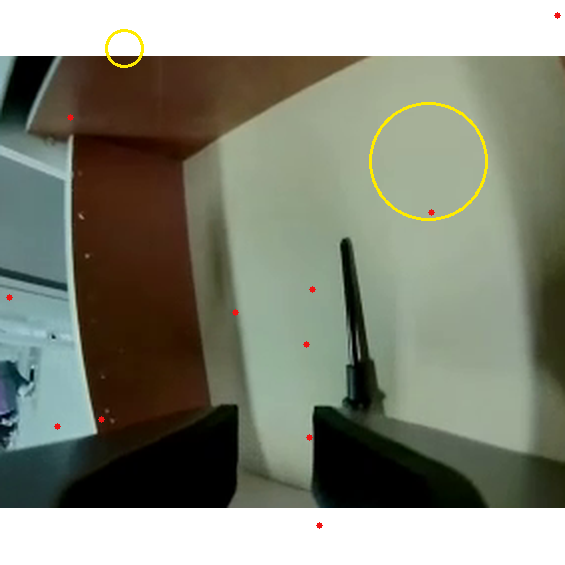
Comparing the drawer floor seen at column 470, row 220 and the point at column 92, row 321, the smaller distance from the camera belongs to the drawer floor seen at column 470, row 220.
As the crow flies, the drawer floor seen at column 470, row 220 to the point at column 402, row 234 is 1.2 inches.
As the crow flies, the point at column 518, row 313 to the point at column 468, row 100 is 3.5 inches.
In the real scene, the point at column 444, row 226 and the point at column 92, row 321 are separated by 8.0 inches, point to point.
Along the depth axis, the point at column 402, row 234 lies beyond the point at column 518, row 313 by 1.1 inches.
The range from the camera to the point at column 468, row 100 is 4.0 inches.
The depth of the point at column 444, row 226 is 4.5 inches.
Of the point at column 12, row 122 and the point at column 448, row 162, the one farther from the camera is the point at column 12, row 122.
